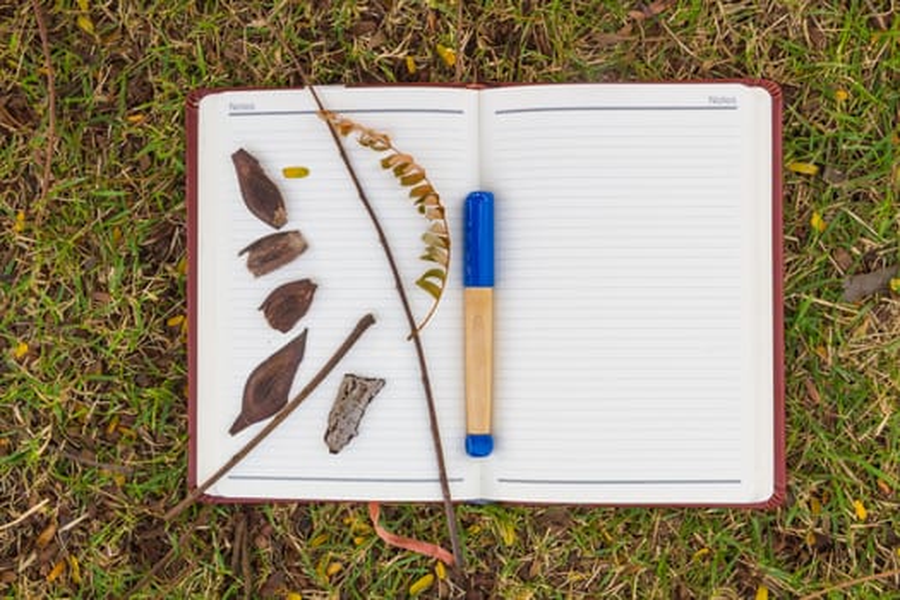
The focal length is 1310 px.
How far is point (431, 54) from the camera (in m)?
0.702
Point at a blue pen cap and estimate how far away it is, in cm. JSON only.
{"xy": [479, 240], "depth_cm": 65.3}
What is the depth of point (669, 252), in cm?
66.3
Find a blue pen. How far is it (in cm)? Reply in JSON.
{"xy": [477, 323], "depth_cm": 65.7}
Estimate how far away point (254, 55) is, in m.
0.702
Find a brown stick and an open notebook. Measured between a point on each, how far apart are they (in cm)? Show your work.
Brown stick: at (417, 340), depth ≈ 66.6 cm
Open notebook: at (570, 294), depth ≈ 66.3 cm
Difference across the image ≈ 8.0 cm
Depth difference = 66.6 − 66.3 = 0.3 cm
Distance = √(difference across the image² + depth difference²) = √(8.0² + 0.3²) = 8.0 cm
